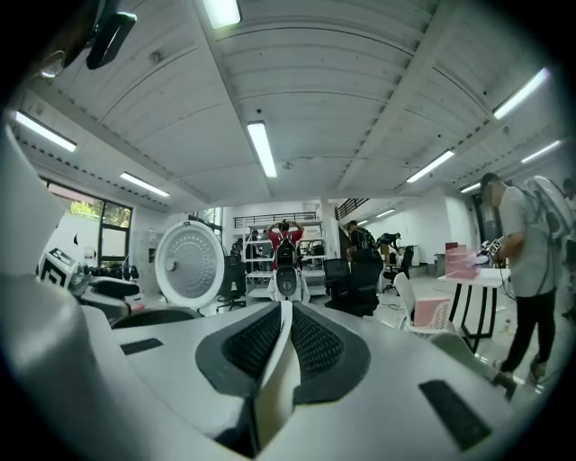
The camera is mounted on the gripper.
When the spot at 332,114 and the spot at 335,264 are compared by distance to the camera, the closer is the spot at 332,114.
From the lens, the spot at 254,170 is about 2.67 m away.
The distance of the spot at 332,114 from the spot at 303,276 is about 2.61 m.
The camera sees the spot at 362,290 at a depth of 1.23 m.
Of the spot at 302,176 and the spot at 303,276, the more distant from the viewpoint is the spot at 302,176.
The distance of the spot at 298,279 from the spot at 254,170 is about 2.32 m.
